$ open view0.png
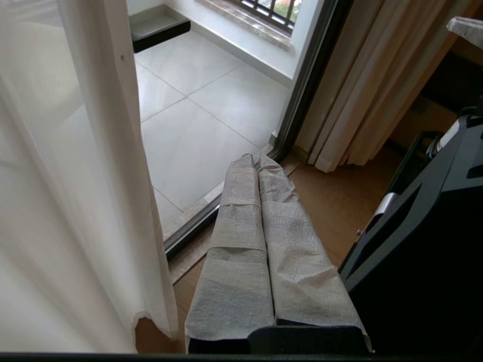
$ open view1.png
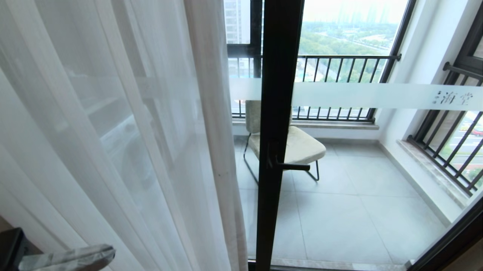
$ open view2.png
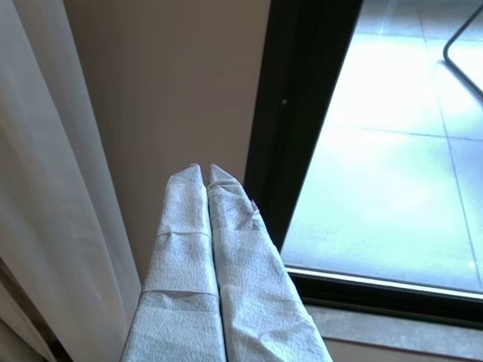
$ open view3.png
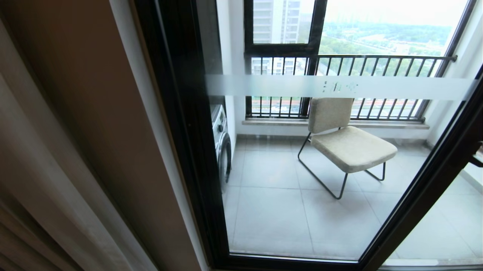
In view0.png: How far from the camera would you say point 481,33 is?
about 44.3 centimetres
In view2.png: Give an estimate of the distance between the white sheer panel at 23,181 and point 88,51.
about 16.1 centimetres
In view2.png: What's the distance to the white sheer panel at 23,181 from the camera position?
about 36.0 centimetres
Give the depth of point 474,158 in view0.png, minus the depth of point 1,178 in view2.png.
-11.9 centimetres
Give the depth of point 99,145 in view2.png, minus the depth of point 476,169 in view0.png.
19.8 centimetres
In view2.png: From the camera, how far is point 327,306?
about 120.2 centimetres
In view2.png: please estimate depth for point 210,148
about 57.9 centimetres
